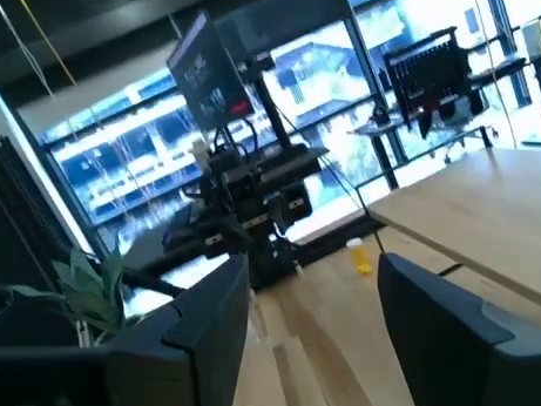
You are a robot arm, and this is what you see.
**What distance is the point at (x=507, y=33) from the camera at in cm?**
296.3

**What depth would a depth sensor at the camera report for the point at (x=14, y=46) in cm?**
303.6

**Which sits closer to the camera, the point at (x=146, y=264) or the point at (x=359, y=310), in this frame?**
point at (x=359, y=310)

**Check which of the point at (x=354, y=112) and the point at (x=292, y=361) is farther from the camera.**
point at (x=354, y=112)

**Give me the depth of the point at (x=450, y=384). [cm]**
6.9

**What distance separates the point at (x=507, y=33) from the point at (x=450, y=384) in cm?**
371.5

